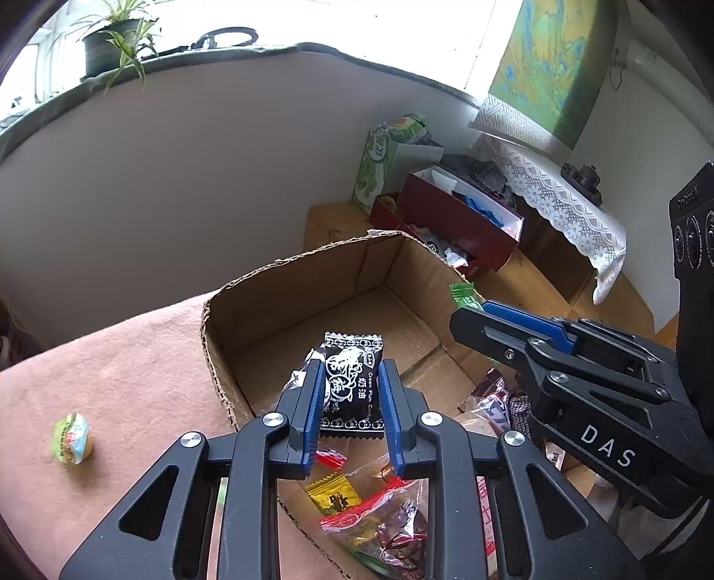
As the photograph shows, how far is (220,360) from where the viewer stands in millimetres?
143

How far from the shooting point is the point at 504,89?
655 millimetres

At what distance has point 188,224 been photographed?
0.56 meters

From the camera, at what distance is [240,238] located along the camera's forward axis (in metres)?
0.69

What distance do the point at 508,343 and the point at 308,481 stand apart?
0.13 m

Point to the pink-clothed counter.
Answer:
[112,379]

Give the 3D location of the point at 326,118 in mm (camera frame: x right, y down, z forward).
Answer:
(-59, -428, 555)

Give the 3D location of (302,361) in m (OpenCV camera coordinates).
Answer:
(-0.035, 0.045, 0.190)

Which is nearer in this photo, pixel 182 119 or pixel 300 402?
pixel 300 402

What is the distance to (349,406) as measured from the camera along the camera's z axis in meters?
0.11

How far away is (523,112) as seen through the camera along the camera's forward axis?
79.6 centimetres

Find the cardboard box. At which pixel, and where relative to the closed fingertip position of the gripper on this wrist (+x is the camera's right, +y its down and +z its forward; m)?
(286, 308), offset (-0.045, -0.027, 0.058)

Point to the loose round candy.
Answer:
(72, 437)

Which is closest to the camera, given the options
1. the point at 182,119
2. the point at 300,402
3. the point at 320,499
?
the point at 300,402

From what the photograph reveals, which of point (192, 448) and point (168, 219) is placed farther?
point (168, 219)

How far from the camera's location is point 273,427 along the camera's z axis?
7.4 centimetres

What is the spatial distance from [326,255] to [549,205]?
37.17 inches

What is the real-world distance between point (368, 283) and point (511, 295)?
2.117 ft

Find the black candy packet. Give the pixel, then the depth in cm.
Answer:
(353, 384), 11.7 cm

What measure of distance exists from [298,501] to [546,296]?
0.94 meters

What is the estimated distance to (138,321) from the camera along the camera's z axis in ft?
0.57
